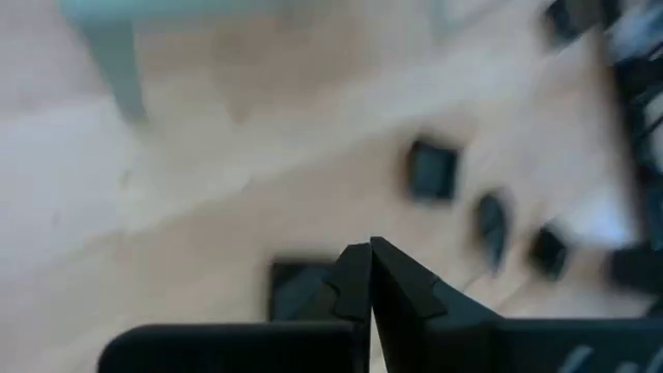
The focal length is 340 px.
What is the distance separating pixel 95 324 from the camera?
8.65 inches

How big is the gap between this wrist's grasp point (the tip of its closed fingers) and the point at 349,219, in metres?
0.195

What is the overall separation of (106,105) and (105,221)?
0.255 ft

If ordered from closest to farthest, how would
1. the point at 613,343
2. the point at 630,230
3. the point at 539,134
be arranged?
the point at 613,343, the point at 539,134, the point at 630,230

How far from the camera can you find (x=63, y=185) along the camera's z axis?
21.3 centimetres

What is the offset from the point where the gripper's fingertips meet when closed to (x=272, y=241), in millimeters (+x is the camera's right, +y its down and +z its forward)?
(-60, 23, 164)

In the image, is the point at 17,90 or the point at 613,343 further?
the point at 17,90

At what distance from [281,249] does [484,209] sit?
0.232 m

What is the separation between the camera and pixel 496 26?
1.304 feet

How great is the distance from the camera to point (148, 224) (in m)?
0.234

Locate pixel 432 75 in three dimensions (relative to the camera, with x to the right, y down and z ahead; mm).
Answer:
(103, -120, 350)

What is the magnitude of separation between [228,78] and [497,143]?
307mm

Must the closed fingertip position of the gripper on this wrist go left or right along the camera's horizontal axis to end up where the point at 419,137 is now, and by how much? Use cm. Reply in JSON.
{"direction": "right", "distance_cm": 7.6}

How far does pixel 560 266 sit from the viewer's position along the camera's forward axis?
41.7 cm

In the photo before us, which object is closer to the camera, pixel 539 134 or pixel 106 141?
pixel 106 141

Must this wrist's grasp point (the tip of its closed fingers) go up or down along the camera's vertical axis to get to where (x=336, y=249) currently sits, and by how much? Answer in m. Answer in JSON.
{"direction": "down", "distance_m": 0.033}

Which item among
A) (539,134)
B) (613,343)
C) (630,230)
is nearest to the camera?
(613,343)

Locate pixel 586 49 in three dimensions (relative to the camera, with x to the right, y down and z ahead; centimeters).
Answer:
(36.6, -20.4, 48.0)

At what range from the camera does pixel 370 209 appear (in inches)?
12.36

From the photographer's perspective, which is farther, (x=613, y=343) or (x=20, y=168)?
(x=20, y=168)

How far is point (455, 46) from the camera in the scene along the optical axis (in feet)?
1.201

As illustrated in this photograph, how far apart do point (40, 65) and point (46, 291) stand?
0.142m

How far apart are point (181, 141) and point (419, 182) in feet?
0.708

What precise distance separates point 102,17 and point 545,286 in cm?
52.9

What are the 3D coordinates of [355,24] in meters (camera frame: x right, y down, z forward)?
(0.020, -0.155, 0.311)

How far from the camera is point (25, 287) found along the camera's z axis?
8.04 inches

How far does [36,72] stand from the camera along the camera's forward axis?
0.681ft
